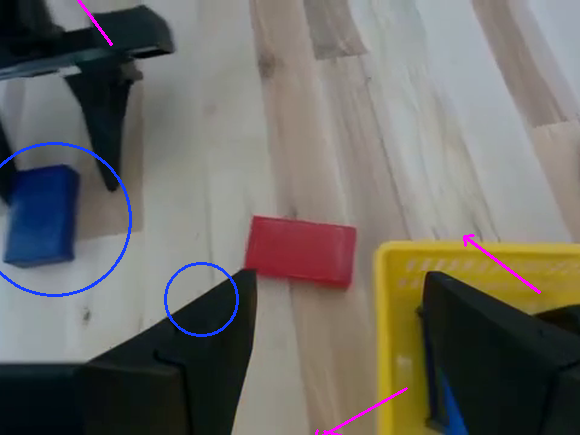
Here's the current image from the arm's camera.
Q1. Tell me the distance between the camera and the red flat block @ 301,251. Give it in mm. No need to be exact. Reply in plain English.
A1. 225 mm or so.

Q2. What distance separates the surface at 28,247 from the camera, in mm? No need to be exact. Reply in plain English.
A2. Maybe 239 mm.

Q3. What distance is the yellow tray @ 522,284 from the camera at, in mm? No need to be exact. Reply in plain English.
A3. Roughly 201 mm.

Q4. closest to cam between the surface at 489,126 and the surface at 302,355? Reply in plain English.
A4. The surface at 302,355 is in front.

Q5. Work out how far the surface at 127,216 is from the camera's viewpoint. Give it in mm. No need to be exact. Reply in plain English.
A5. Maybe 259 mm.

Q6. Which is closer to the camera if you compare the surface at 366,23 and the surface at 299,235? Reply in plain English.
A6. The surface at 299,235, by the look of it.

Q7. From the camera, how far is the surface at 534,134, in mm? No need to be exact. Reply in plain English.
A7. Looks like 259 mm.

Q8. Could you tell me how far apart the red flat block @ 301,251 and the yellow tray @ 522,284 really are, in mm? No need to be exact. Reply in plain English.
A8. Looks like 120 mm.

